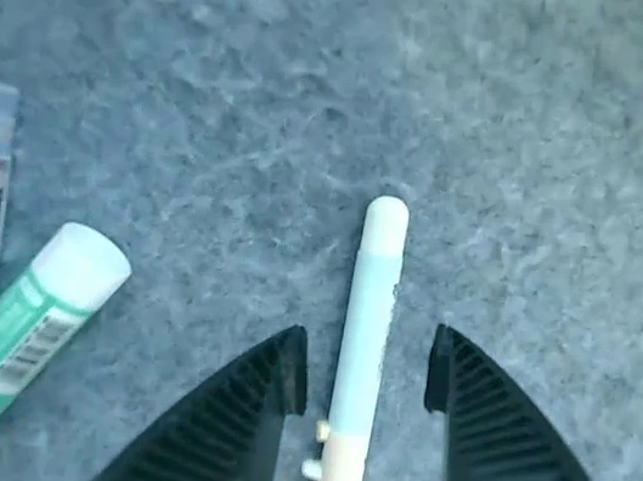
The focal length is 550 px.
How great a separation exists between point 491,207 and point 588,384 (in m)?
0.060

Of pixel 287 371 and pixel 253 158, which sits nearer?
pixel 287 371

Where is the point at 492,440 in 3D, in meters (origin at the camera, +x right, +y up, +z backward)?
(0.029, -0.033, -0.090)

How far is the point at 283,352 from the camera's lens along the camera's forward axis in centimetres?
11.9

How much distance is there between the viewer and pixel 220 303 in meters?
0.156

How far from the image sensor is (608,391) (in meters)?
0.157

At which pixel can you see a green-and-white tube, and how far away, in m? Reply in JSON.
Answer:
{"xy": [30, 315], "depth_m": 0.141}

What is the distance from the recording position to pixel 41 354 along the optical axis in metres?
0.149

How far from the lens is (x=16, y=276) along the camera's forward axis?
157mm

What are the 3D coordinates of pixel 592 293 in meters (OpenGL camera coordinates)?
(0.078, -0.015, -0.155)

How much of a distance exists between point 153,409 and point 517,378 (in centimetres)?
10.5

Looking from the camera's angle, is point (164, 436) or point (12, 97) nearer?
point (164, 436)

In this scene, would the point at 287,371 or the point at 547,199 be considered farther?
the point at 547,199

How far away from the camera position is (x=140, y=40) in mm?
151

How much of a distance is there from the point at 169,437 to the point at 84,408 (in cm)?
8.2

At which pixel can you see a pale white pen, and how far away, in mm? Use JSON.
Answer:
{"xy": [365, 315], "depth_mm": 149}

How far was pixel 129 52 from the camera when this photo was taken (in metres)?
0.151

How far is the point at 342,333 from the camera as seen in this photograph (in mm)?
156

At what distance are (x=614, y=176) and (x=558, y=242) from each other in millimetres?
24
